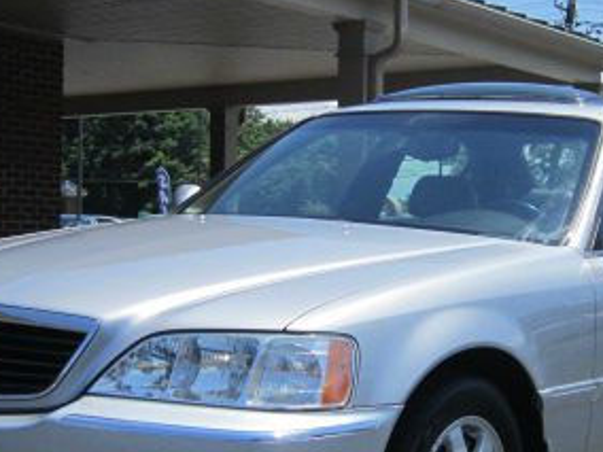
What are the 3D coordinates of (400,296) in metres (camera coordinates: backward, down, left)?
(-3.63, 0.19, -0.27)

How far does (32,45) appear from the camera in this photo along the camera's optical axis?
1431 cm

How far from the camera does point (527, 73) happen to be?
1594 centimetres

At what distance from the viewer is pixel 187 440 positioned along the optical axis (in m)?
3.21

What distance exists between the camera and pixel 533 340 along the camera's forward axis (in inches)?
158

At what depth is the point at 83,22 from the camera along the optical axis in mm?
13392

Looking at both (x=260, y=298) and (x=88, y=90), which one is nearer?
(x=260, y=298)

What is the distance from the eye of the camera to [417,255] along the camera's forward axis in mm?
4010

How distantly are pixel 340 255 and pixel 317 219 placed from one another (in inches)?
30.2

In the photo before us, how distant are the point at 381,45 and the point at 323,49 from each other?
2193mm

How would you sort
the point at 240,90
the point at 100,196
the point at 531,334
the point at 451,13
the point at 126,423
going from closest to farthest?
the point at 126,423 < the point at 531,334 < the point at 451,13 < the point at 240,90 < the point at 100,196

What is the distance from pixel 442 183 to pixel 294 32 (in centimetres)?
922

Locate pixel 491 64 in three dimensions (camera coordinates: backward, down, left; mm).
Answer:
(-16213, -1969, -2325)

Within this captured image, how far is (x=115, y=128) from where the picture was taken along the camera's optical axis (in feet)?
235

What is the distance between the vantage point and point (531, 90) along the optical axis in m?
5.36

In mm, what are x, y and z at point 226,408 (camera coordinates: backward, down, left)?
(-3285, 457, 189)

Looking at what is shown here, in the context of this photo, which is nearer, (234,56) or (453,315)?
(453,315)

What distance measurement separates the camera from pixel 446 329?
369 cm

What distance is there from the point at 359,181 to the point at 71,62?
479 inches

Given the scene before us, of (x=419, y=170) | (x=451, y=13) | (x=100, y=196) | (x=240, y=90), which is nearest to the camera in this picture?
(x=419, y=170)

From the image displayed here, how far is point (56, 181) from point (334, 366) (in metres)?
11.7

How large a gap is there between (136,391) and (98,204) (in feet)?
230

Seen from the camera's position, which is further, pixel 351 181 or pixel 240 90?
pixel 240 90
